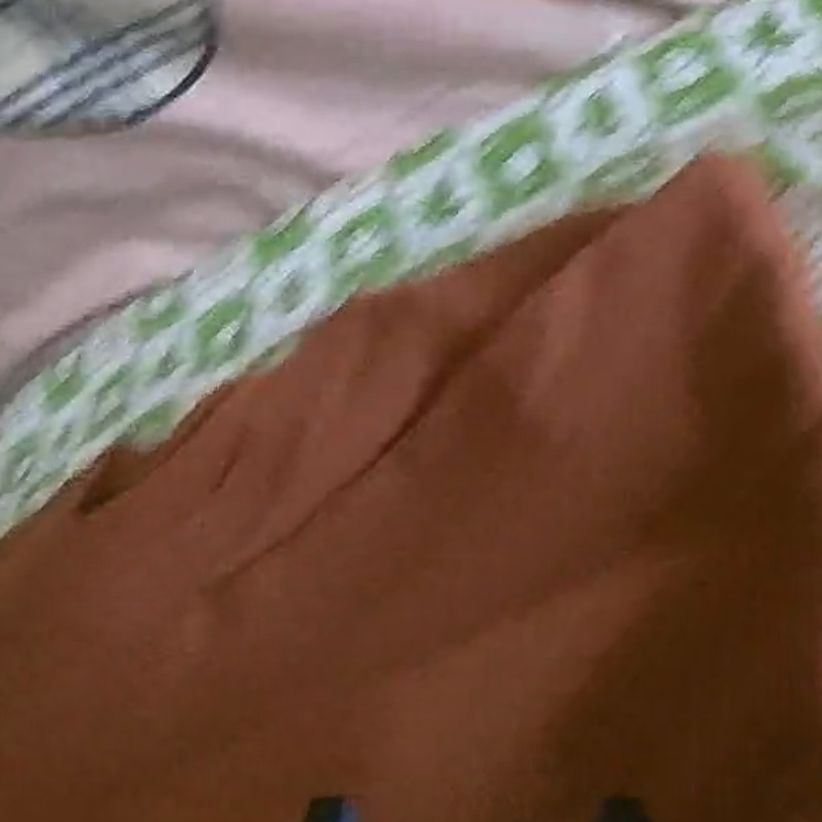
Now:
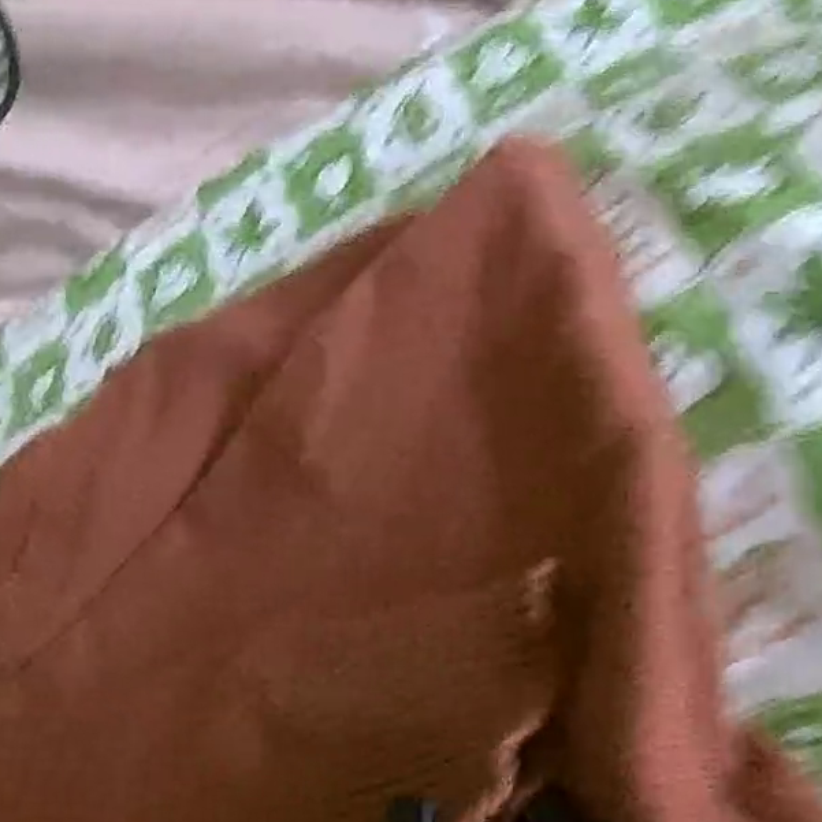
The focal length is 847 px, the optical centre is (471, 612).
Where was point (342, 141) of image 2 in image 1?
[531, 129]
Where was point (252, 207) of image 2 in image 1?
[442, 183]
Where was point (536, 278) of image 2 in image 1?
[738, 279]
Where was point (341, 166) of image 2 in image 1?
[530, 152]
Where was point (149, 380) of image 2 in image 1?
[359, 336]
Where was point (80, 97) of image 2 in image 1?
[272, 67]
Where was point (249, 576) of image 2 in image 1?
[462, 516]
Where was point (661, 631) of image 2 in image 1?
out of view
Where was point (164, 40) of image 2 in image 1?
[358, 20]
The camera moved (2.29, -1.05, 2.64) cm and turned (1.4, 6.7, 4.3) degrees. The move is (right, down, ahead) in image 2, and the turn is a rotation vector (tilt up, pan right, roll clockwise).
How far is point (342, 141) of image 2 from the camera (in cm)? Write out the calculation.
Same point in image 1: (531, 129)
Lens distortion: too large to triangulate
Estimated depth ≈ 28.9 cm
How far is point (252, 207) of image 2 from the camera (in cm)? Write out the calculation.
Same point in image 1: (442, 183)
Lens distortion: too large to triangulate
Estimated depth ≈ 30.2 cm
